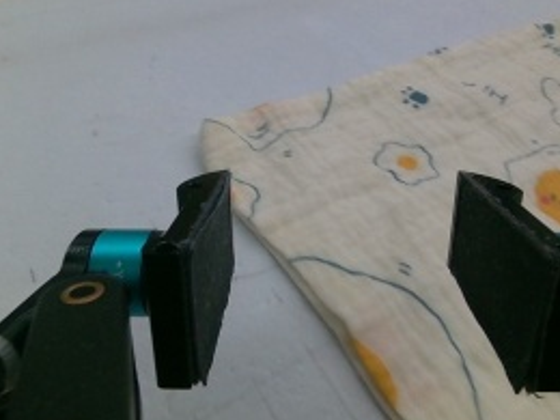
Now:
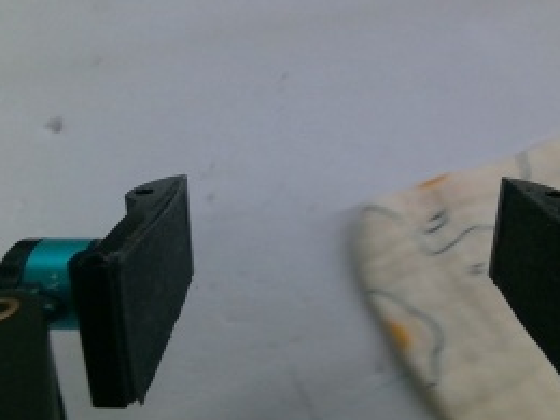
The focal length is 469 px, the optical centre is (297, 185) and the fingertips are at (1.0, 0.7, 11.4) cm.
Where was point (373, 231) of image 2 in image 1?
[210, 134]
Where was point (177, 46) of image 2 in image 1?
[69, 45]
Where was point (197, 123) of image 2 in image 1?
[85, 92]
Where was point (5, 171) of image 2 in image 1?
out of view
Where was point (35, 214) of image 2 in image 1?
out of view
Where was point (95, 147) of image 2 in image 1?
[5, 112]
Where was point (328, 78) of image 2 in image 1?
[186, 54]
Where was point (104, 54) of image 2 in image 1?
[9, 54]
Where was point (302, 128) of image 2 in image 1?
[165, 85]
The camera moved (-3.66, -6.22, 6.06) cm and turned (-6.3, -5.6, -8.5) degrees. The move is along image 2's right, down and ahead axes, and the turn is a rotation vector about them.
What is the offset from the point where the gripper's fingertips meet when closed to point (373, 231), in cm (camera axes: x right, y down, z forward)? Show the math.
Match in image 1: (210, 134)
Lens distortion: small
Without the rotation = (210, 134) rotated by (6.3, 5.6, 8.5) degrees = (268, 73)
Disparity in y = 73 - 231 = -158 px
Pixels from centre = 73 - 185 = -112 px
Depth = (focal length × move down - pixels from centre × move ahead) / disparity = (469 × (-6.22) - (-112) × 6.06) / (-158) = (-2917.18 - (-678.72)) / (-158) = -2238.46 / (-158) = 14.2 cm
Right of the camera = (x - centre x) × depth / focal length = (373 - 297) × 14.2 / 469 = 2.3 cm
Down from the camera = (y - centre y) × depth / focal length = (231 - 185) × 14.2 / 469 = 1.4 cm
From the fingertips = (right, down, depth) - fingertips = (2.3, 1.4, 14.2) - (1.0, 0.7, 11.4) = (1.3, 0.7, 2.8) cm
Between the fingers? no
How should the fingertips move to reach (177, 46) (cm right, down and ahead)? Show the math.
Match in image 1: (69, 45)
Lens distortion: small
Without the rotation = (69, 45) rotated by (6.3, 5.6, 8.5) degrees = (141, -36)
Disparity in y = -36 - 46 = -82 px
Pixels from centre = -36 - 185 = -221 px
Depth = (focal length × move down - pixels from centre × move ahead) / disparity = (469 × (-6.22) - (-221) × 6.06) / (-82) = (-2917.18 - (-1339.26)) / (-82) = -1577.92 / (-82) = 19.2 cm
Right of the camera = (x - centre x) × depth / focal length = (177 - 297) × 19.2 / 469 = -4.9 cm
Down from the camera = (y - centre y) × depth / focal length = (46 - 185) × 19.2 / 469 = -5.7 cm
From the fingertips = (right, down, depth) - fingertips = (-4.9, -5.7, 19.2) - (1.0, 0.7, 11.4) = (-5.9, -6.4, 7.8) cm
Between the fingers? no
